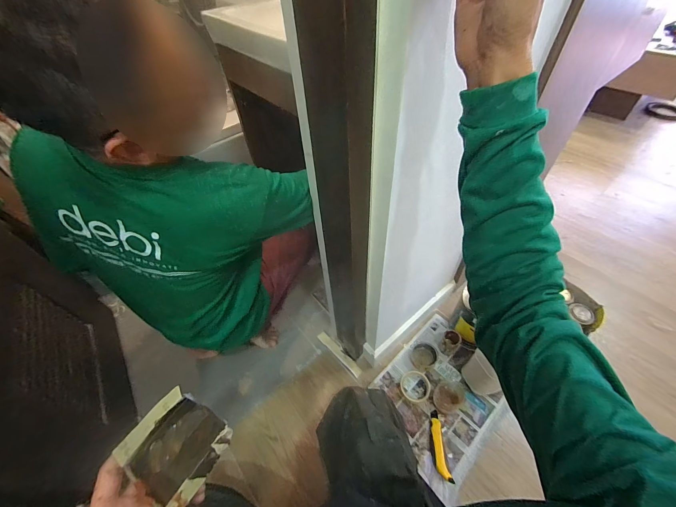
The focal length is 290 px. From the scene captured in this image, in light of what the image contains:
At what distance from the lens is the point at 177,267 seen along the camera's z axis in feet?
1.757

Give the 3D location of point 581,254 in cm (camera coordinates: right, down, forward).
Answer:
(108.7, 0.4, 129.9)

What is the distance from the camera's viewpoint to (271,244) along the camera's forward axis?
831mm

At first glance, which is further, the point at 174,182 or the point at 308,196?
the point at 308,196

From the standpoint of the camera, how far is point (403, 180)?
45.0 cm

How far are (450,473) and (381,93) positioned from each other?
0.908 meters

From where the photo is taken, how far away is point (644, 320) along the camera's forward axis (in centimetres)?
104.1

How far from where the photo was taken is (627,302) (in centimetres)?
107.5

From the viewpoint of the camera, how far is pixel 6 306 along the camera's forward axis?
0.692 metres

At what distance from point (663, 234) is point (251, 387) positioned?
186.9 centimetres

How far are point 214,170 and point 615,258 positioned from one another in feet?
5.242

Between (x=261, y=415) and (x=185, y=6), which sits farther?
(x=185, y=6)

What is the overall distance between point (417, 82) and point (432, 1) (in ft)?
0.237

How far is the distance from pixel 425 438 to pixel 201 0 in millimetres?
2361

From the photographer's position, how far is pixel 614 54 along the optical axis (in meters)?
0.757

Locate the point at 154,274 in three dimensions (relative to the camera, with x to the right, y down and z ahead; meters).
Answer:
(-0.341, 0.038, 0.540)

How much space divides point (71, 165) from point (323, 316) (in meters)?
0.852

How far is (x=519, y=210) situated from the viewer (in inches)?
11.33

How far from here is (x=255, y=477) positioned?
799 mm

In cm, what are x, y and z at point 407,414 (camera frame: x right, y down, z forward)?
(21.0, 48.7, 88.2)

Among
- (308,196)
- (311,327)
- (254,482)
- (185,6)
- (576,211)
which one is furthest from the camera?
(185,6)

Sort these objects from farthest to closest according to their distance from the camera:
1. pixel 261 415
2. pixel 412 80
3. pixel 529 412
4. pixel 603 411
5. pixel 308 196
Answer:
pixel 261 415 → pixel 308 196 → pixel 412 80 → pixel 529 412 → pixel 603 411

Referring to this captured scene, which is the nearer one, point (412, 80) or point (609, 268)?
point (412, 80)
